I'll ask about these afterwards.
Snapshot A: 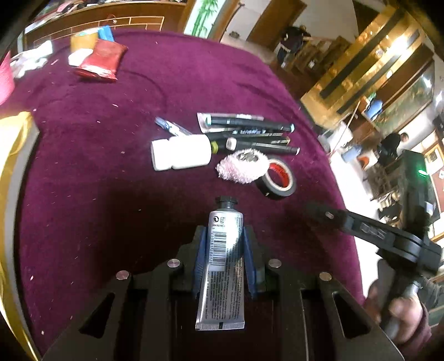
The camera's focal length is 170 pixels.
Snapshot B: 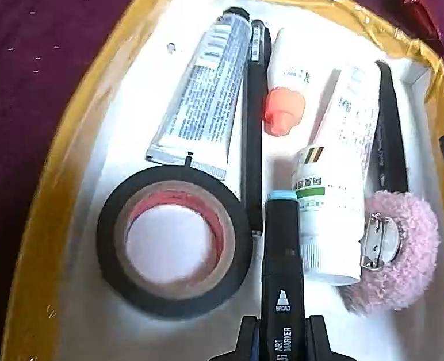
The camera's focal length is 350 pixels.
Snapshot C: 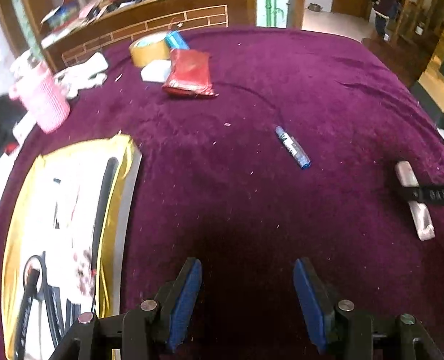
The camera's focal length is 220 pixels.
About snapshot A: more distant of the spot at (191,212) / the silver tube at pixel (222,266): The spot at (191,212).
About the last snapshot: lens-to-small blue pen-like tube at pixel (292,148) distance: 25.5 centimeters.
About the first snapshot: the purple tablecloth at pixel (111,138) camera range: 16.5 centimeters.
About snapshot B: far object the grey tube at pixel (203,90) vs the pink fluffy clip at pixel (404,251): The grey tube.
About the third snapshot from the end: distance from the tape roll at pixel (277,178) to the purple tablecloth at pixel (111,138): 23.0 centimeters.
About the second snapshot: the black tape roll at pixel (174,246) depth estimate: 14.3 centimeters.
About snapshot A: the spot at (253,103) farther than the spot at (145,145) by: 12.7 centimeters.
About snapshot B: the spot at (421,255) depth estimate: 12.5 centimeters.
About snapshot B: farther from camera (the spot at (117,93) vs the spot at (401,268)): The spot at (117,93).
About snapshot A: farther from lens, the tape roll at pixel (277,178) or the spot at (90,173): The tape roll at pixel (277,178).
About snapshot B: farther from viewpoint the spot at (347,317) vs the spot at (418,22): The spot at (418,22).
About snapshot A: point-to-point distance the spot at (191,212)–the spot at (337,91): 216.2 centimeters.
